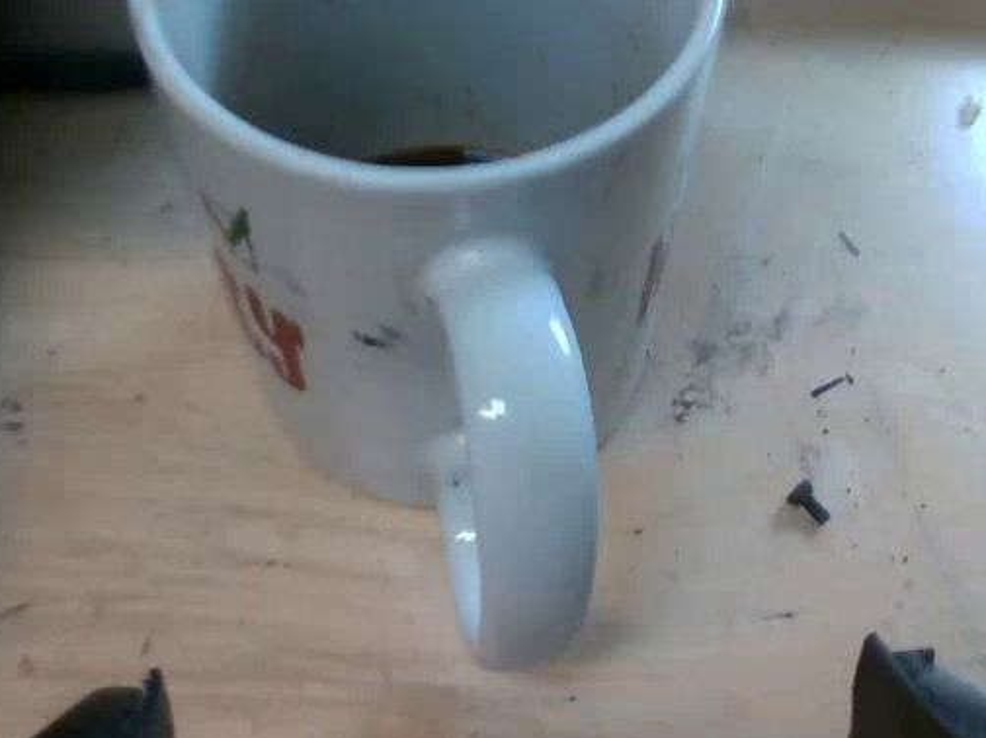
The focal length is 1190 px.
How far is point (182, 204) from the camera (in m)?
0.269
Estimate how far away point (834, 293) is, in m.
0.260
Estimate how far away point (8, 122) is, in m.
0.279
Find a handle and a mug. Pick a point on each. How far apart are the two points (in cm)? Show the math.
Handle: at (516, 459), depth ≈ 15.3 cm
Mug: at (350, 313), depth ≈ 17.6 cm
Gap in the image plane ≈ 3.3 cm
Depth gap = 17.6 - 15.3 = 2.3 cm
Distance = √(gap in the image plane² + depth gap²) = √(3.3² + 2.3²) = 4.0 cm
